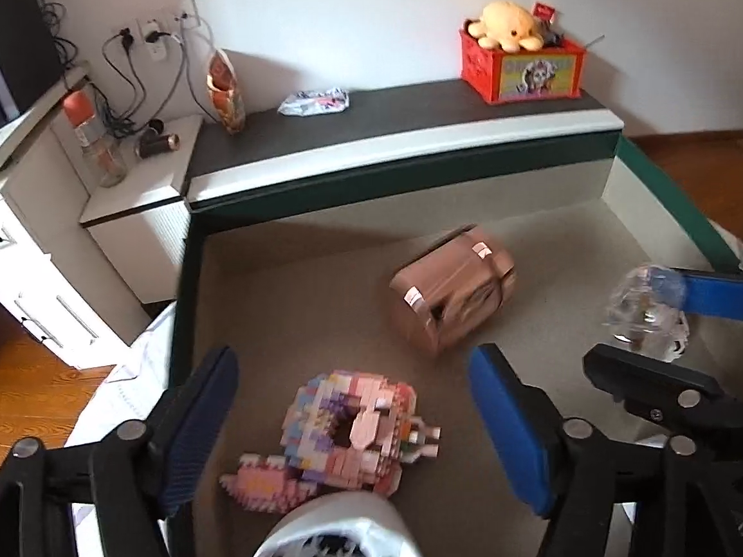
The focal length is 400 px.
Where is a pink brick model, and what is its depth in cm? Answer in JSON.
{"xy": [352, 439], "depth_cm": 13.9}
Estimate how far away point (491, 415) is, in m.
0.093
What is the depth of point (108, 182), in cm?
86.4
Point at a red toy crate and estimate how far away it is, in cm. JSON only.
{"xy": [521, 70], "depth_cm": 90.7}
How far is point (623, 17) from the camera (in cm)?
99.0
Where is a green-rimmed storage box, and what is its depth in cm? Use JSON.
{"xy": [183, 310], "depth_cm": 16.5}
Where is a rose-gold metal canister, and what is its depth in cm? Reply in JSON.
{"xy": [453, 297], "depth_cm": 16.5}
